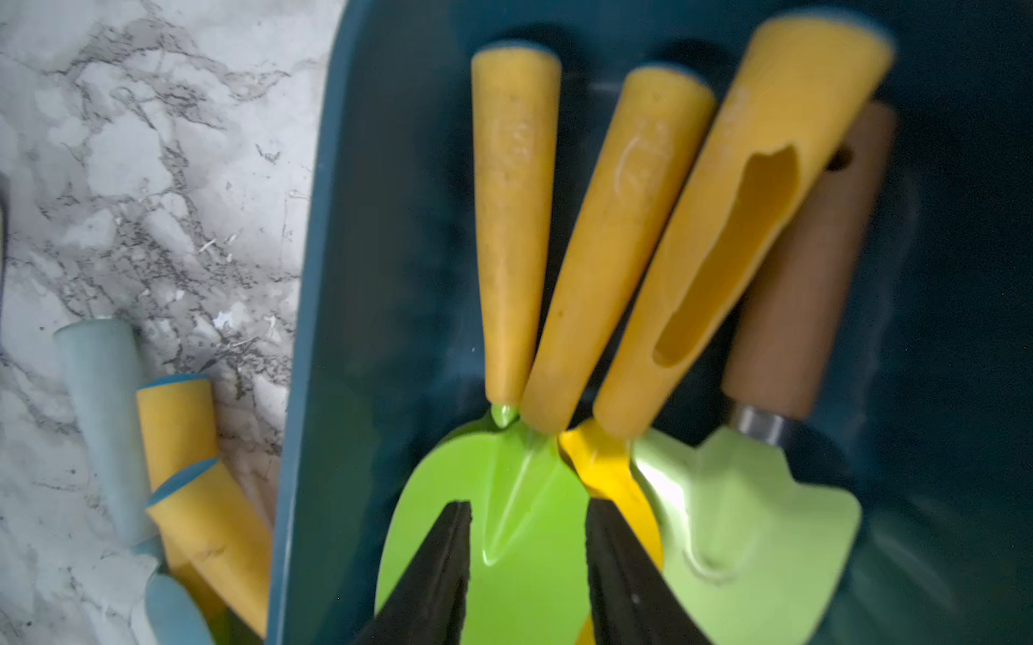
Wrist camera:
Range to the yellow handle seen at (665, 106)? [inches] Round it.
3 in
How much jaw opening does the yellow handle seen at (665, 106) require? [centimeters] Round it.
2 cm
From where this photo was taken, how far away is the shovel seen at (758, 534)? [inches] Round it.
4 in
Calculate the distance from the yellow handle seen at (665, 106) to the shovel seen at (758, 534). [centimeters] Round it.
12 cm
